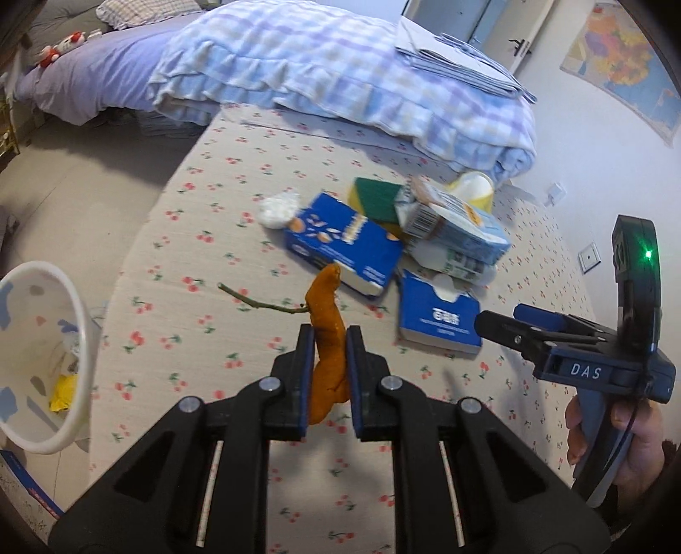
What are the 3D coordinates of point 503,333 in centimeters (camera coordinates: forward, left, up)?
(13.6, -11.0, -4.2)

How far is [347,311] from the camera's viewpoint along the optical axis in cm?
20.6

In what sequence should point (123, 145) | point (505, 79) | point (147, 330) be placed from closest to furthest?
point (147, 330) < point (505, 79) < point (123, 145)

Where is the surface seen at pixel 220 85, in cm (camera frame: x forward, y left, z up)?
(31.4, 17.4, 29.1)

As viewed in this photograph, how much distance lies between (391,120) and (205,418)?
0.357 meters

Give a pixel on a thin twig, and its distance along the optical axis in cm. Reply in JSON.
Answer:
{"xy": [259, 304], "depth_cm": 18.8}

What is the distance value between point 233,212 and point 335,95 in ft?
0.714

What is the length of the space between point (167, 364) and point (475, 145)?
0.447 meters

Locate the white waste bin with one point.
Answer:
(46, 366)

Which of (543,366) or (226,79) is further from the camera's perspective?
(226,79)

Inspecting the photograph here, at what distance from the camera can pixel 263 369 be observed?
16.5cm

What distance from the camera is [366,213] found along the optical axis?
233 mm

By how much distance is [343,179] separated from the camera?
0.972ft

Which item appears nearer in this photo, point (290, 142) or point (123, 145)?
point (290, 142)

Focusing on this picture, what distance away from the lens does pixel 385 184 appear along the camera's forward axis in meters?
0.264

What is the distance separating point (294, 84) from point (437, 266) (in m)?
0.291

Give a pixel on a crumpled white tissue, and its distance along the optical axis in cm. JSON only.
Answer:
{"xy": [279, 209], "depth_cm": 21.4}

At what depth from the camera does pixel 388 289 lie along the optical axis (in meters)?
0.230

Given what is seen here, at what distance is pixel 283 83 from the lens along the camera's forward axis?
0.302m

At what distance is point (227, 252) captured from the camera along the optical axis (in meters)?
0.204

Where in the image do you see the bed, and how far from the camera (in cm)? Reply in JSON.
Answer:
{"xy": [191, 238], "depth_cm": 20.0}
